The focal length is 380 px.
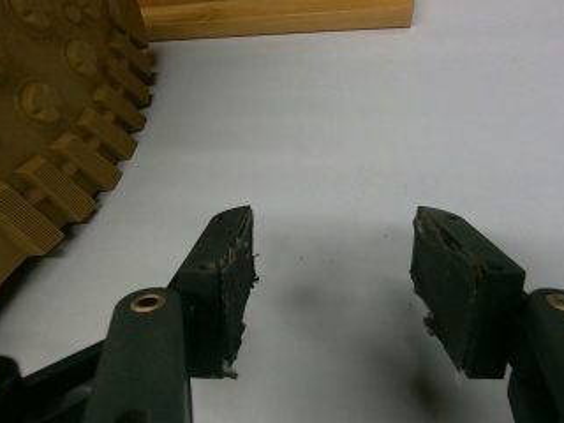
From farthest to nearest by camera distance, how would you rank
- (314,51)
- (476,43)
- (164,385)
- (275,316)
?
(314,51) > (476,43) > (275,316) > (164,385)

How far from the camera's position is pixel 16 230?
0.438 feet

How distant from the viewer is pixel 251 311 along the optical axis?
124 millimetres

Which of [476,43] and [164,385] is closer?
[164,385]

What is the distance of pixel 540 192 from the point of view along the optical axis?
12.1 cm

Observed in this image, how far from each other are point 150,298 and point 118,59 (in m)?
0.147

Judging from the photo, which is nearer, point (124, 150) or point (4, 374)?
point (4, 374)

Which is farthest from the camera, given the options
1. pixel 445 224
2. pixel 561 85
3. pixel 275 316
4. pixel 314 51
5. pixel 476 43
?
pixel 314 51

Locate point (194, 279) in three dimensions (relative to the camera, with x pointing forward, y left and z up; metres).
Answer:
(0.071, 0.016, -0.012)

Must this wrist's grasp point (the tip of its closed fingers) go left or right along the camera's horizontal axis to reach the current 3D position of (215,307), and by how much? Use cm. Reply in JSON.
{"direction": "left", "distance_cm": 2.7}

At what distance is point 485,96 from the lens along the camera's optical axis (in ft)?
0.488

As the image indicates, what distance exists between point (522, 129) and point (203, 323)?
131mm

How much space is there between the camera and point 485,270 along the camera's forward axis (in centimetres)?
6.3

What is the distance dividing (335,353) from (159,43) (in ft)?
0.683

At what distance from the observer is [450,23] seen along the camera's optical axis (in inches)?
7.00

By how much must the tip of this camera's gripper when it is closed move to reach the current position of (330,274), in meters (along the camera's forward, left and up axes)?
(0.012, -0.001, -0.014)

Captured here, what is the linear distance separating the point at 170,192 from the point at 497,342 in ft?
0.434

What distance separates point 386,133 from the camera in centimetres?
15.1

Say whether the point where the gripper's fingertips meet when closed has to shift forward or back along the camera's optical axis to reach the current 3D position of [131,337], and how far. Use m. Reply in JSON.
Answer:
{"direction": "back", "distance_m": 0.052}

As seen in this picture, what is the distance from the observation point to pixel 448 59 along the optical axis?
6.50 inches

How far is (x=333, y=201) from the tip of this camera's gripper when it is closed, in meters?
0.029

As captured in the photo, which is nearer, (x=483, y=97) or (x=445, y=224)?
(x=445, y=224)

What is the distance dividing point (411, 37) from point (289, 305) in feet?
0.459

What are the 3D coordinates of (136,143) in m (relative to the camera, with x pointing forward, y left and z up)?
(0.185, 0.069, 0.032)

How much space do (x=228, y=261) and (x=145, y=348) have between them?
0.080 ft

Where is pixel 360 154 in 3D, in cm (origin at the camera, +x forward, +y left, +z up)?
(14.8, -3.1, 2.2)

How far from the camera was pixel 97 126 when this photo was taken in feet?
0.525
